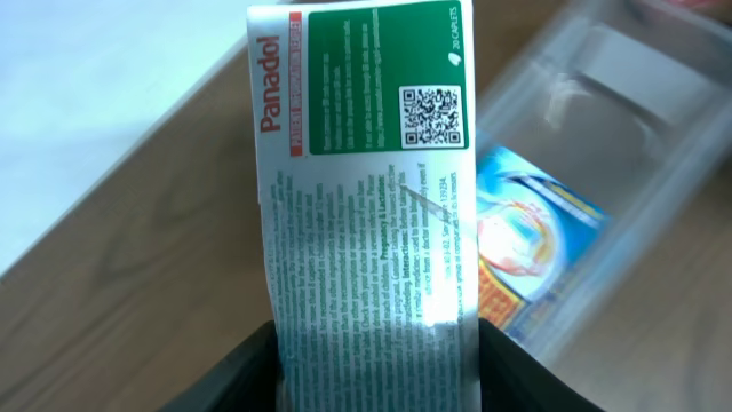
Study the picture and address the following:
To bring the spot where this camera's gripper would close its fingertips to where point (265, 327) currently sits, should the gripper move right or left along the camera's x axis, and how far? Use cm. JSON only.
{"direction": "left", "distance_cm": 2.3}

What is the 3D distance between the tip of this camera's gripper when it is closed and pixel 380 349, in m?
0.016

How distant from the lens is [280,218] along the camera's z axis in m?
0.082

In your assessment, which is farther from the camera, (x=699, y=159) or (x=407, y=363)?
(x=699, y=159)

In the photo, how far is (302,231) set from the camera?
0.267ft

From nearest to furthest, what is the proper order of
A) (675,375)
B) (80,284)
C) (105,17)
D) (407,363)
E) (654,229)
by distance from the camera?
(407,363) → (675,375) → (654,229) → (105,17) → (80,284)

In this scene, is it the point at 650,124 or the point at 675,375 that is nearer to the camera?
the point at 675,375

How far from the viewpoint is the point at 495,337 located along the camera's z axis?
0.080 m

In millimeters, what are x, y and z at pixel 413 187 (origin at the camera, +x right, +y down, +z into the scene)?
(10, -4, 80)

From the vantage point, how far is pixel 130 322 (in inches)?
14.63

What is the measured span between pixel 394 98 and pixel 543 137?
319 millimetres

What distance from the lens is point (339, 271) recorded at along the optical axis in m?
0.080

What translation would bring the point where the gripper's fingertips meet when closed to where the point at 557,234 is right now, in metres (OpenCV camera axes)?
(0.151, -0.012, 0.200)

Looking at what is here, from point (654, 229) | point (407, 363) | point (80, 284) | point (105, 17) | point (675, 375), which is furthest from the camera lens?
point (80, 284)

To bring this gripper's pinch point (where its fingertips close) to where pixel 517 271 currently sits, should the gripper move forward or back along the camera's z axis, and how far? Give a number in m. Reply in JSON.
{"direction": "forward", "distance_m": 0.196}

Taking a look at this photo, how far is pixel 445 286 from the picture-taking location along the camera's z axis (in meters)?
0.079

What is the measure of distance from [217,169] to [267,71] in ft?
1.160

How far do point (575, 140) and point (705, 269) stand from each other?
14.6cm

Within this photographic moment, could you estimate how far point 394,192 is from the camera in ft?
0.263

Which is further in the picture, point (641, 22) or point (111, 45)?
point (111, 45)

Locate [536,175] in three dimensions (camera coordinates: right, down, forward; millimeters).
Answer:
(141, -26, 311)

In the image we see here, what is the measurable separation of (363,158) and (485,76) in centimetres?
35.0

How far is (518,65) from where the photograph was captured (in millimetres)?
381

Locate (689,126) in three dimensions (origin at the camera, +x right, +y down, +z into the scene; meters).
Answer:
(0.287, -0.072, 0.329)

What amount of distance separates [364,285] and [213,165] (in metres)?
0.377

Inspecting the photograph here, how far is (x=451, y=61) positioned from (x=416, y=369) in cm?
6.8

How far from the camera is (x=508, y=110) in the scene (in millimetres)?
368
